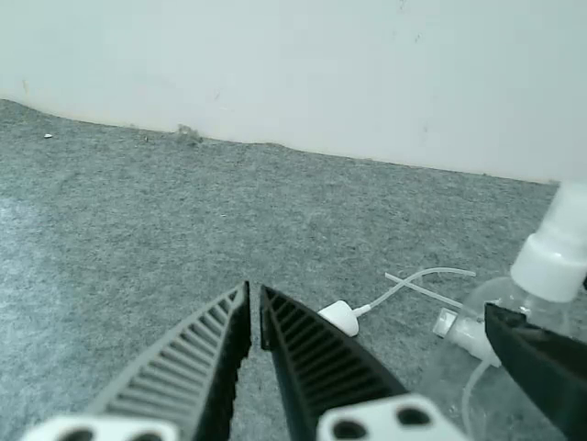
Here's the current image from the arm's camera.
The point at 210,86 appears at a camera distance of 20.7 in.
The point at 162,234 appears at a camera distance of 16.3 in.
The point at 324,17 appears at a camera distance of 17.6 in.
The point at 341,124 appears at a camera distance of 21.0 in.
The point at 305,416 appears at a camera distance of 3.1 in.
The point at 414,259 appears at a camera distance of 16.3 in.
